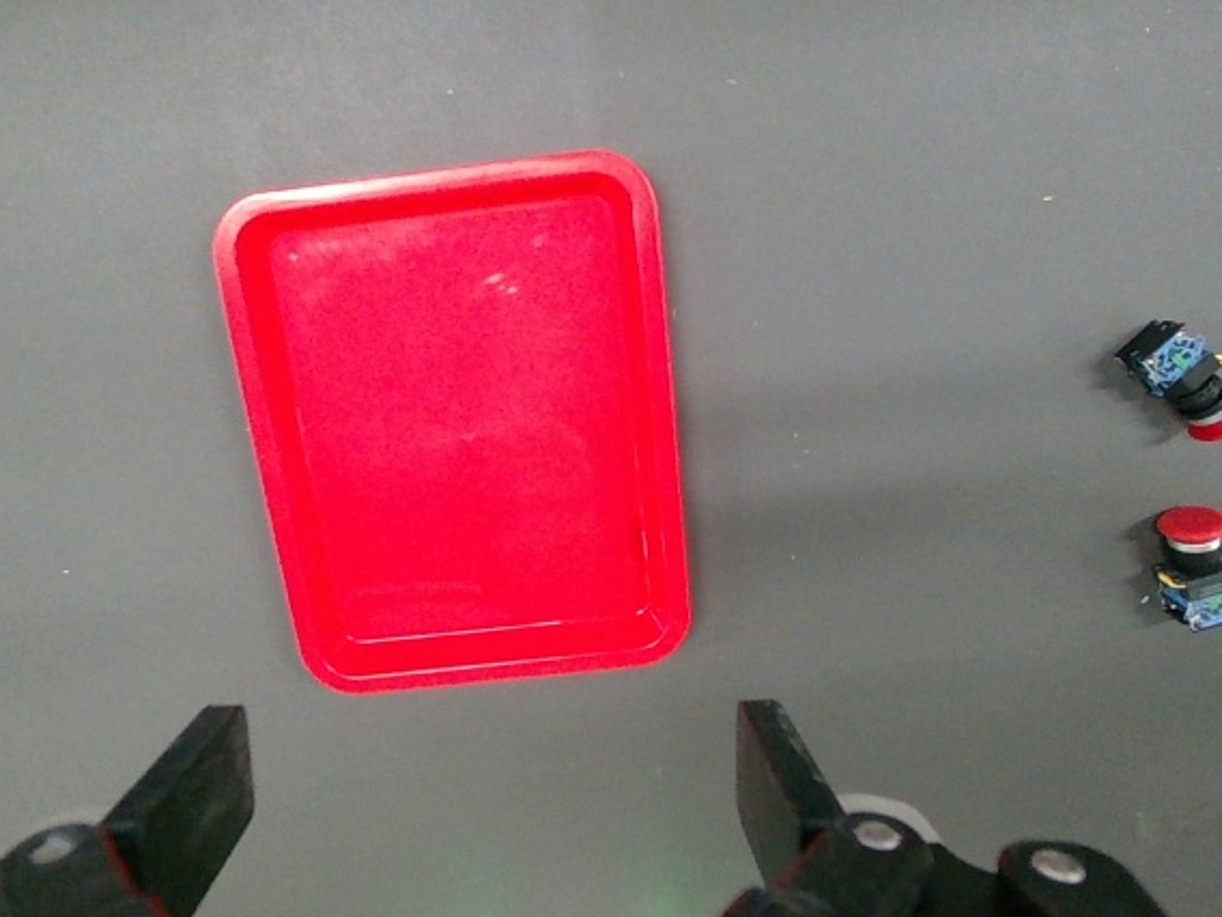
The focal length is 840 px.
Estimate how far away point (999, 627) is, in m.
0.588
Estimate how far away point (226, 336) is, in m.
0.536
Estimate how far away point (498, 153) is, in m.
0.506
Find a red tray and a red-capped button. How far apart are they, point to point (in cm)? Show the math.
Red tray: pixel (448, 334), depth: about 53.4 cm
Red-capped button: pixel (1190, 524), depth: about 54.7 cm
Difference across the image: about 50.4 cm
Depth difference = 54.7 - 53.4 = 1.3 cm
Straight-line distance = sqrt(difference across the image^2 + depth difference^2) = sqrt(50.4^2 + 1.3^2) = 50.4 cm
